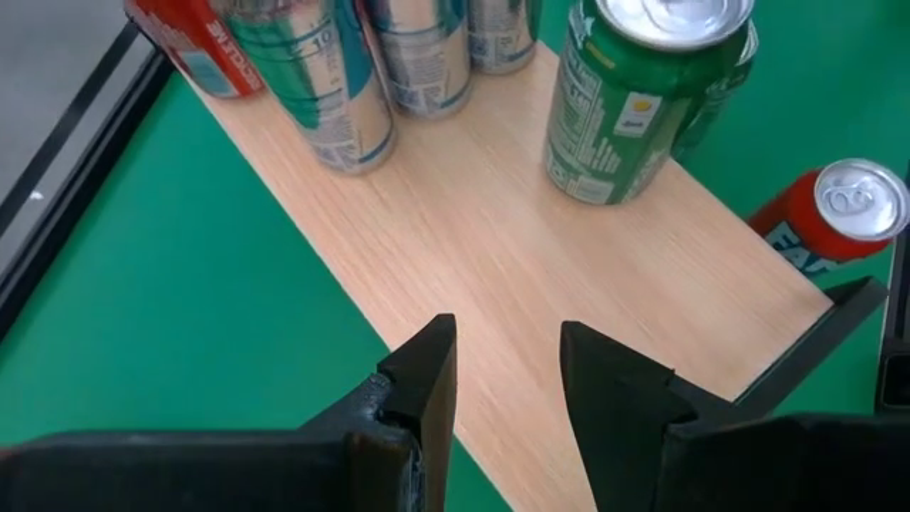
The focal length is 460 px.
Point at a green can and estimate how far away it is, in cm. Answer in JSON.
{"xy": [651, 49], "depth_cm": 15.6}
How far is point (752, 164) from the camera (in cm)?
42.0
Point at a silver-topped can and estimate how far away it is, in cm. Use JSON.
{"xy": [302, 40], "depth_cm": 17.8}
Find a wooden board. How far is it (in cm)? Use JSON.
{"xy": [450, 233], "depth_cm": 26.5}
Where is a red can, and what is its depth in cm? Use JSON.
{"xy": [839, 215], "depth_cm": 27.9}
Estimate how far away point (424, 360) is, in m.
0.08
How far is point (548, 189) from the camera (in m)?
0.27
